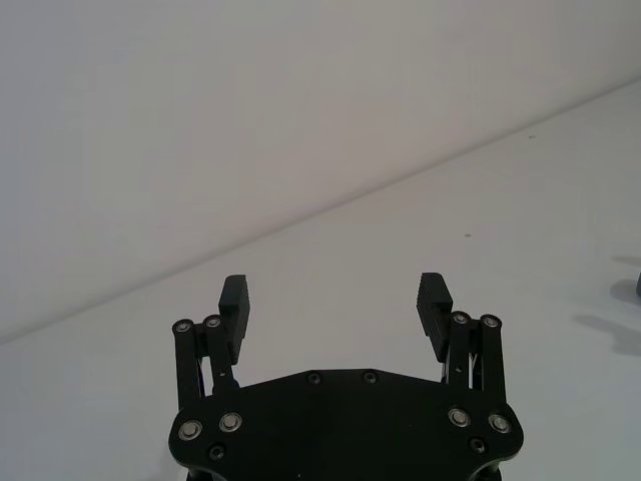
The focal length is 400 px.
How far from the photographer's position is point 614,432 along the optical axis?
0.783 feet

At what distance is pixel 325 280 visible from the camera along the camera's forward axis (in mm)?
399

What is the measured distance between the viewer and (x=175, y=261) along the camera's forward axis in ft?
1.433

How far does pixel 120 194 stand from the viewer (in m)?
0.376

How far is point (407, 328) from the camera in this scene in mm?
333

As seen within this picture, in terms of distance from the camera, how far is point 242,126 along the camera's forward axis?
404mm

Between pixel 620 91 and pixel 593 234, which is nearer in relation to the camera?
pixel 593 234

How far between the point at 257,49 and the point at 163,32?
0.281 ft

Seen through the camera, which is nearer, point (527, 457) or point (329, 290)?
point (527, 457)

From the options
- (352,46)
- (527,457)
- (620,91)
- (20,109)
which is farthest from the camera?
(620,91)

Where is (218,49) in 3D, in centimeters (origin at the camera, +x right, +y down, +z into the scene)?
(-9.3, -17.8, 36.2)

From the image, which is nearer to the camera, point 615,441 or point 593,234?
point 615,441

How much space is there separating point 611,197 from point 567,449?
318 millimetres

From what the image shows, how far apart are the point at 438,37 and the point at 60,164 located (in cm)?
41.6

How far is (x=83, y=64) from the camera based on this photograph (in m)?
0.318

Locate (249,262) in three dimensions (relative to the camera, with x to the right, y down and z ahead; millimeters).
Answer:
(-77, 22, 438)

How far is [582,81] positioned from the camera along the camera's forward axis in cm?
57.3

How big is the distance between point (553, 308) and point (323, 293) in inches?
7.85

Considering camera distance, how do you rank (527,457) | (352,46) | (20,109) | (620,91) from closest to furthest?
(527,457) < (20,109) < (352,46) < (620,91)

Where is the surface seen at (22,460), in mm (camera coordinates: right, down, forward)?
(-202, 149, 266)

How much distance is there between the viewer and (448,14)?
0.443m

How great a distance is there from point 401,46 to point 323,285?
0.280 metres

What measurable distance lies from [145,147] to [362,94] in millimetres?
240
